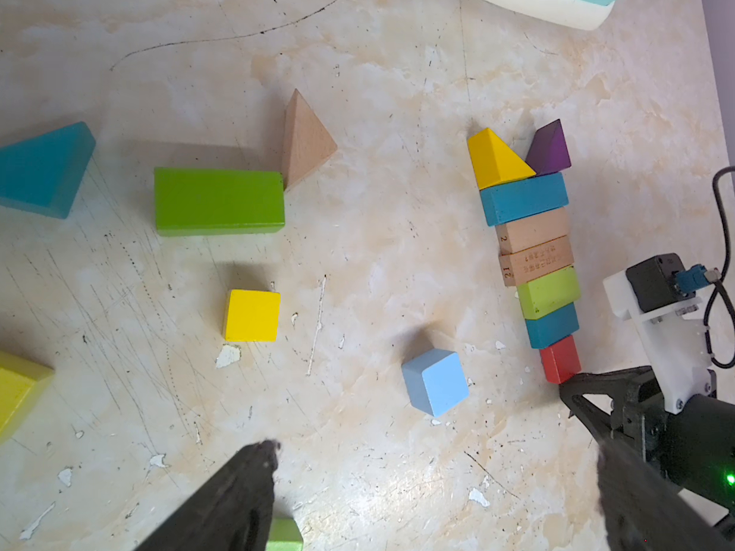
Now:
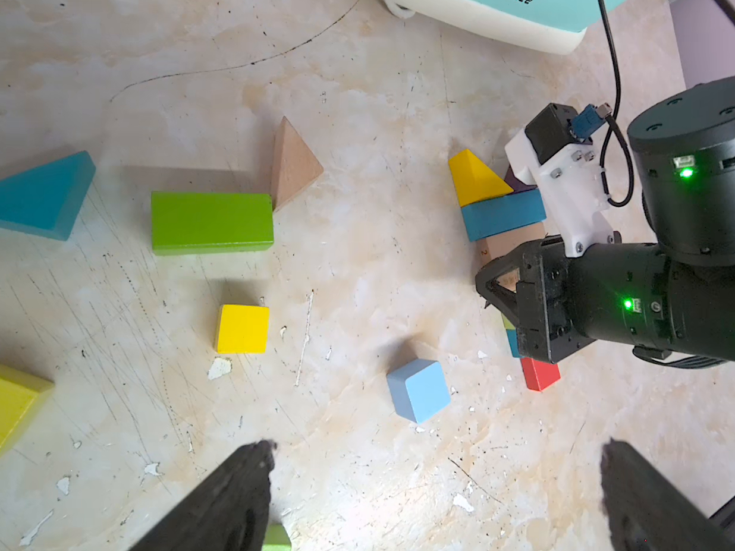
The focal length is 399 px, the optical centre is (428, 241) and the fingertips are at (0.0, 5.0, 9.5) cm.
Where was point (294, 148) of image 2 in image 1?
[306, 124]
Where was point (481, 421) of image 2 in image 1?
[499, 414]
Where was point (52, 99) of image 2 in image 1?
[48, 66]
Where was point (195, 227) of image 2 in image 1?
[202, 207]
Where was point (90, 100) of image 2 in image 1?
[89, 68]
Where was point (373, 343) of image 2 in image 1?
[388, 331]
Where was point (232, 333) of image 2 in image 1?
[241, 320]
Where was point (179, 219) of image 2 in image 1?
[185, 197]
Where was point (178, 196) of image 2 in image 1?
[184, 173]
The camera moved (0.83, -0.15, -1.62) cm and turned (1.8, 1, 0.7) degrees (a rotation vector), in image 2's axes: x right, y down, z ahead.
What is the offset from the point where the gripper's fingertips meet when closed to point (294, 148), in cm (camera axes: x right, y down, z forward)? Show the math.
In image 1: (306, 124)
Lens distortion: small, but non-square pixels can throw off triangulation
Depth ≈ 25.2 cm
Right of the camera ≈ -8.5 cm
Down from the camera ≈ -5.5 cm
From the fingertips = (right, down, depth) - fingertips = (-8.5, -5.5, 25.2) - (0.0, 5.0, 9.5) = (-8.5, -10.5, 15.7) cm
Between the fingers? no
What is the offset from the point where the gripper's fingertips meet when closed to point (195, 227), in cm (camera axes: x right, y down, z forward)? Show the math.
In image 1: (202, 207)
Lens distortion: small
Corrected for the turn = (202, 207) rotated by (-1.8, -1, -0.7) degrees = (193, 222)
Shift in y = 222 - 227 = -5 px, too small to triangulate
Depth ≈ 21.6 cm
Right of the camera = (x - centre x) * depth / focal length = (195 - 428) * 21.6 / 399 = -12.6 cm
Down from the camera = (y - centre y) * depth / focal length = (227 - 241) * 21.6 / 399 = -0.8 cm
From the fingertips = (right, down, depth) - fingertips = (-12.6, -0.8, 21.6) - (0.0, 5.0, 9.5) = (-12.6, -5.8, 12.1) cm
Between the fingers? no
